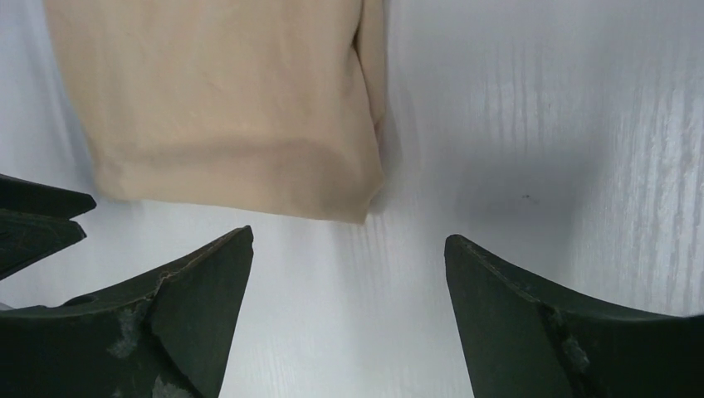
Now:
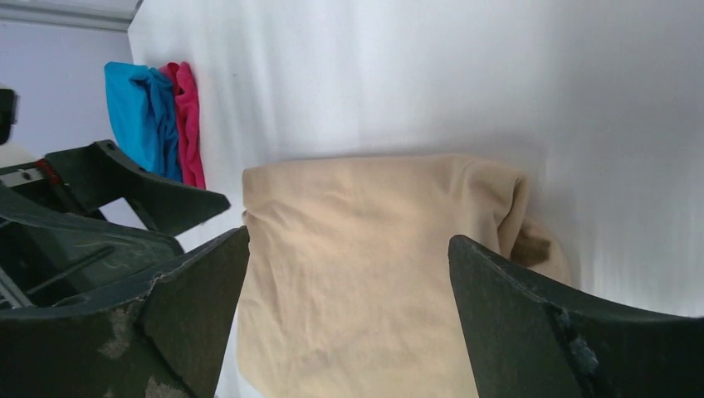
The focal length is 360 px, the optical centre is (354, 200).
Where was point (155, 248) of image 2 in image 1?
moved
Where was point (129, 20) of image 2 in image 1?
out of view
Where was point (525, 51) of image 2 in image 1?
out of view
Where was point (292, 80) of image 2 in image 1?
out of view
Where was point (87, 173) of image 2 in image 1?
out of view
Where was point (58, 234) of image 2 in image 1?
out of view
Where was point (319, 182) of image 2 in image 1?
out of view
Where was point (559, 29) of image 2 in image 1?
out of view
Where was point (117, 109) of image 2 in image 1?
out of view
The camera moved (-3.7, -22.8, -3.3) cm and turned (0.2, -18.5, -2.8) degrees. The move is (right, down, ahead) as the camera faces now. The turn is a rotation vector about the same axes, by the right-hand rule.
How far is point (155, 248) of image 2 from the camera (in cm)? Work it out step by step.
Match in image 1: it moved, so can't triangulate
Depth ≈ 21.6 cm
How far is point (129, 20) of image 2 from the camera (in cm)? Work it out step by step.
Match in image 1: out of view, so can't triangulate
Depth ≈ 69.5 cm
